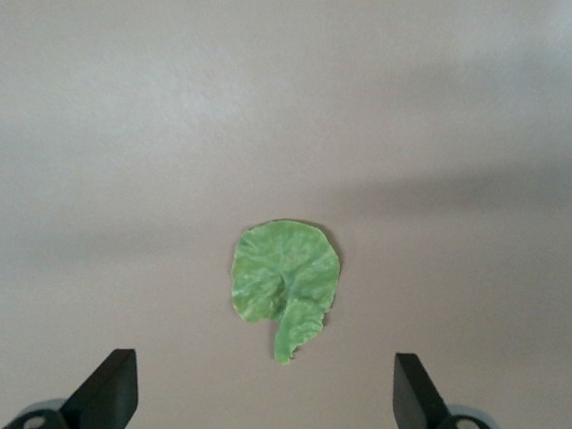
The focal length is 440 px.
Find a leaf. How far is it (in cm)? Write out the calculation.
Position in the image: (286, 264)
Edges: (246, 231), (322, 324)
Size in the image = √((322 - 246)² + (324 - 231)²) = 120 px
Real size ≈ 11.6 cm
Distance = focal length · real size / size in the image = 440 · 11.6 / 120 = 42.5 cm
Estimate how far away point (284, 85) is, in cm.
37.6
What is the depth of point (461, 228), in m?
0.395
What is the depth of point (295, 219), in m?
0.406
